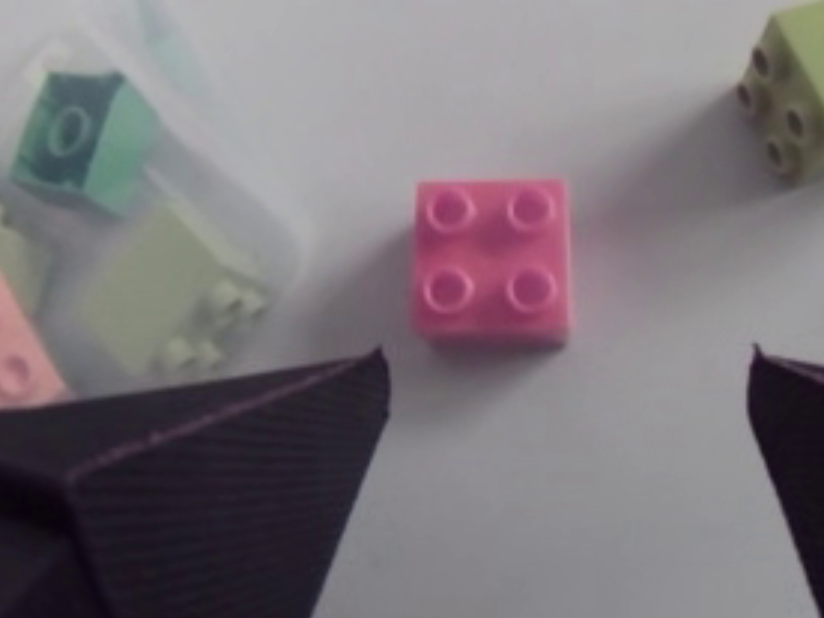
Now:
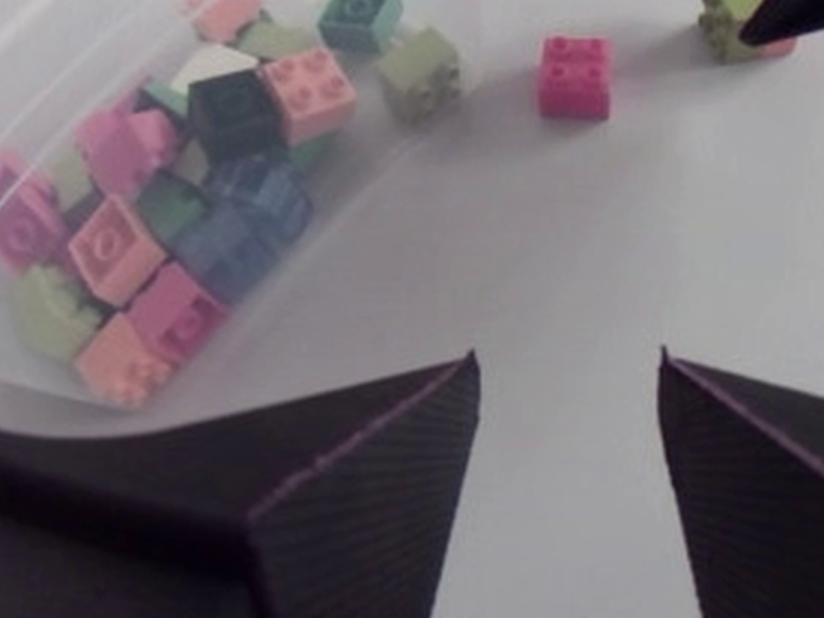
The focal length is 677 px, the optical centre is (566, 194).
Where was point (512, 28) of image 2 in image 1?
[359, 128]
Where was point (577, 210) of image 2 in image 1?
[520, 560]
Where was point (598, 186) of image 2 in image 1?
[557, 507]
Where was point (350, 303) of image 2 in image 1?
out of view
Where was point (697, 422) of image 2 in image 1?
on the gripper
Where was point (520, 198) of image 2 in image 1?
[408, 539]
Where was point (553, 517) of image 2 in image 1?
out of view
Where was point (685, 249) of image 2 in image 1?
[728, 613]
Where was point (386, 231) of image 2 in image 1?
hidden
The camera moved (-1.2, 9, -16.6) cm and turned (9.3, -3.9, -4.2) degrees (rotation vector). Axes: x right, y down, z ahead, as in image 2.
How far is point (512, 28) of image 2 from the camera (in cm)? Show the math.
Same point in image 1: (359, 128)
Lens distortion: small
With the camera's turn undone = (359, 128) rotated by (-9.3, 3.9, 4.2) degrees = (410, 225)
Disparity in y = 225 - 28 = 197 px
Pixels from centre = 225 - 194 = 31 px
Depth = (focal length * move down - pixels from centre * move ahead) / disparity = (677 * 9 - 31 * (-16.6)) / 197 = (6093 - (-514.6)) / 197 = 6607.6 / 197 = 33.5 cm
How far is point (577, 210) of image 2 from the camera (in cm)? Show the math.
Same point in image 1: (520, 560)
Lens distortion: too large to triangulate
Depth by eye: about 28.1 cm
